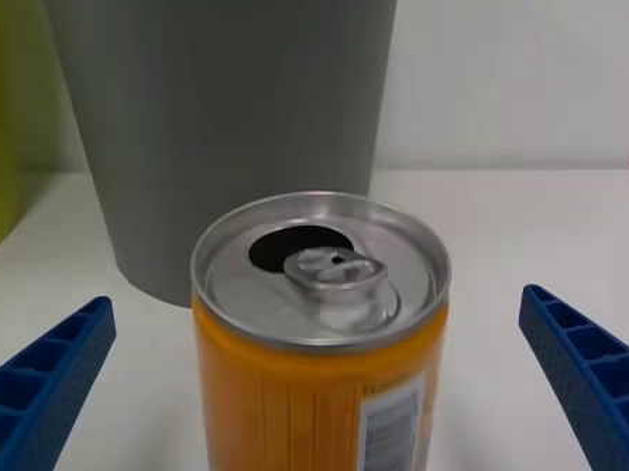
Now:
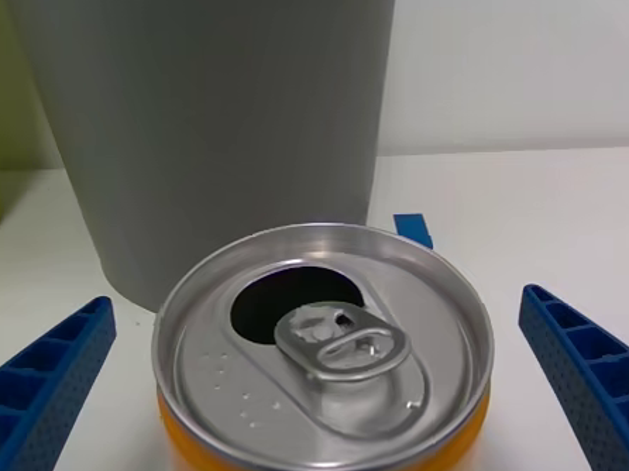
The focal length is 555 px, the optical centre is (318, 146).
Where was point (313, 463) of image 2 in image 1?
[311, 340]
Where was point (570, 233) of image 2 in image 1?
[554, 245]
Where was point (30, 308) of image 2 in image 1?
[49, 294]
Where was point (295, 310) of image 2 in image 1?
[300, 252]
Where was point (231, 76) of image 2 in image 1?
[246, 84]
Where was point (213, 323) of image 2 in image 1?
[235, 259]
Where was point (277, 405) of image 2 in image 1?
[284, 310]
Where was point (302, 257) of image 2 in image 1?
[307, 218]
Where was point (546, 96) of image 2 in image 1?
[537, 119]
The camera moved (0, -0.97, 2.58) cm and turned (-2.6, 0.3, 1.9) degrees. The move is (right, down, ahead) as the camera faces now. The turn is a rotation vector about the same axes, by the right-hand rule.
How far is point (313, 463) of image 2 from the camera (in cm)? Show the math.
Match in image 1: (311, 340)
Lens distortion: small
Without the rotation = (311, 340) rotated by (2.6, -0.3, -1.9) degrees = (314, 312)
Disparity in y = 312 - 463 = -151 px
Pixels from centre = 312 - 146 = 166 px
Depth = (focal length × move down - pixels from centre × move ahead) / disparity = (555 × (-0.97) - 166 × 2.58) / (-151) = (-538.35 - 428.28) / (-151) = -966.63 / (-151) = 6.4 cm
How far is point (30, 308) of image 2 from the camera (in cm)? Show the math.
Match in image 1: (49, 294)
Lens distortion: small
Without the rotation = (49, 294) rotated by (2.6, -0.3, -1.9) degrees = (53, 276)
Disparity in y = 276 - 308 = -32 px
Pixels from centre = 276 - 146 = 130 px
Depth = (focal length × move down - pixels from centre × move ahead) / disparity = (555 × (-0.97) - 130 × 2.58) / (-32) = (-538.35 - 335.4) / (-32) = -873.75 / (-32) = 27.3 cm
